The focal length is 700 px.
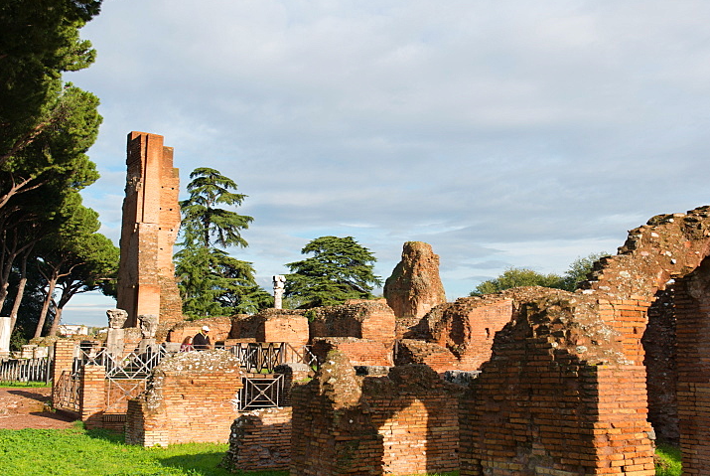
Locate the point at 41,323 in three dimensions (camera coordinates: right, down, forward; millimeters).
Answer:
(-16101, 4394, 36457)

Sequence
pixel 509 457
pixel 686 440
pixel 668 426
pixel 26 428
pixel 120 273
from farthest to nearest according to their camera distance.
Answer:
pixel 120 273
pixel 26 428
pixel 668 426
pixel 686 440
pixel 509 457

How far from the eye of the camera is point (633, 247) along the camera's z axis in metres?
6.48

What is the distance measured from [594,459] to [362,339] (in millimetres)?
13650

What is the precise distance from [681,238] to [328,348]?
12.3 m

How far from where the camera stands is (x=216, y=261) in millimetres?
35672

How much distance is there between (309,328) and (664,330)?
531 inches

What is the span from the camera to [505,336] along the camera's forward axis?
618cm

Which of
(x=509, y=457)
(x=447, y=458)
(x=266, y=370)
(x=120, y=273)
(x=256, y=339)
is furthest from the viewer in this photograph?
(x=120, y=273)

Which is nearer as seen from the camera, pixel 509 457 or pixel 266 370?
pixel 509 457

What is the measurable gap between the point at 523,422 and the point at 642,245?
211cm

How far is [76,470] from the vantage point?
30.7 ft

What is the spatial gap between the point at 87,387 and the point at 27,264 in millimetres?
23703

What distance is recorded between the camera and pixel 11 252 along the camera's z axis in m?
31.6

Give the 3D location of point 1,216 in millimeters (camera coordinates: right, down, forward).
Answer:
(-14245, -876, 28692)

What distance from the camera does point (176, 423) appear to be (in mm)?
11716

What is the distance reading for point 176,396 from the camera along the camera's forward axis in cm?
1177

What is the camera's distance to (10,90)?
19.5 m

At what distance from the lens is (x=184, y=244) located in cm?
3532

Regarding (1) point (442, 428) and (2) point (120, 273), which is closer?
(1) point (442, 428)

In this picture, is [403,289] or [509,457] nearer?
[509,457]

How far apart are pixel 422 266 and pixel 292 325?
4764 mm

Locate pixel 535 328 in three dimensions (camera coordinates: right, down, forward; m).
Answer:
(1.53, 0.76, 5.85)
